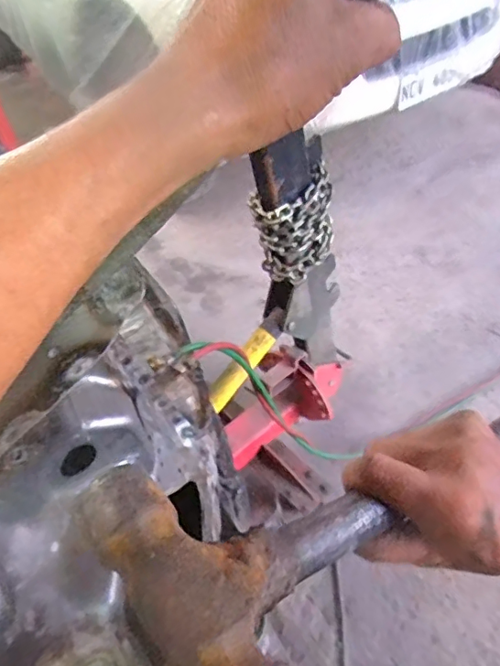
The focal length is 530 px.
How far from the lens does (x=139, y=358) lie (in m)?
0.899

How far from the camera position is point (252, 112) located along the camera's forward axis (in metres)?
0.197

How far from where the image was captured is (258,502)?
1.409 meters

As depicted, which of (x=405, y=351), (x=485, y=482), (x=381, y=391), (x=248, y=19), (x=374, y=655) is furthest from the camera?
(x=405, y=351)

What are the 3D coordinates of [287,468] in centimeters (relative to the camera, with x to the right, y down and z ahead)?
(10.2, 37.3, 146.5)

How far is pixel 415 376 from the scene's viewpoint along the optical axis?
5.887ft

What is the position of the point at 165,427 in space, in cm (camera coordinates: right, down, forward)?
(-9.7, 10.8, 61.1)

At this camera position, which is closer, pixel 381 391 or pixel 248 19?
pixel 248 19

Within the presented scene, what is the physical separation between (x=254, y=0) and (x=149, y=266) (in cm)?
205.4

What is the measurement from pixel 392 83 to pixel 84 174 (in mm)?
2072

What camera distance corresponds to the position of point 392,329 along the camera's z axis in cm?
193.2

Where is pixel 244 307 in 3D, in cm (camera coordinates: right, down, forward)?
(-2.3, -9.9, 209.6)

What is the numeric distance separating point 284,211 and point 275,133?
3.105 feet

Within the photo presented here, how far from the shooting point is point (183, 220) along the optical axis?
239.3 centimetres

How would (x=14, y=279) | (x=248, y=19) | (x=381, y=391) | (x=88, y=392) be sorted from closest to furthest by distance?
(x=14, y=279) → (x=248, y=19) → (x=88, y=392) → (x=381, y=391)

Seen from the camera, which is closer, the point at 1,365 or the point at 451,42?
the point at 1,365

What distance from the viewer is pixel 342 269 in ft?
7.248

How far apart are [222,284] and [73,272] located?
6.298 feet

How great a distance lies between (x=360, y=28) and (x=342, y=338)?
1769 millimetres

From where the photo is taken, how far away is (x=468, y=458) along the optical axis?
0.280 m

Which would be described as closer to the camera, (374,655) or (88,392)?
(88,392)

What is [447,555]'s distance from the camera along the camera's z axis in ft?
0.941

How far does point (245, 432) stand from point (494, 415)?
81.6cm
